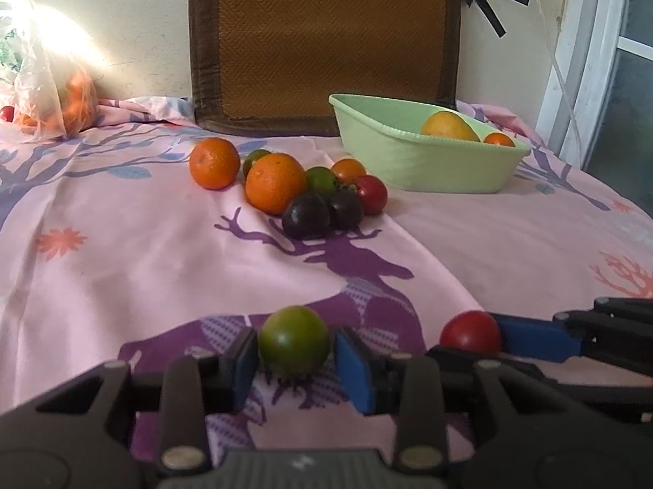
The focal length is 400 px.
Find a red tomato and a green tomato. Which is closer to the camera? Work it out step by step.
Red tomato: pixel (372, 193), depth ~ 27.4 cm
Green tomato: pixel (294, 340), depth ~ 14.4 cm
Compare the depths: 14.4 < 27.4
Answer: green tomato
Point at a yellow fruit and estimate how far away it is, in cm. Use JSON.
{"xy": [448, 126], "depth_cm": 35.2}
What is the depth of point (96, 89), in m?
0.448
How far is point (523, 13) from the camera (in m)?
0.542
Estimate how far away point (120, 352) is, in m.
0.151
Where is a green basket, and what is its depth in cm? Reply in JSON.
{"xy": [428, 160], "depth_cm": 31.2}
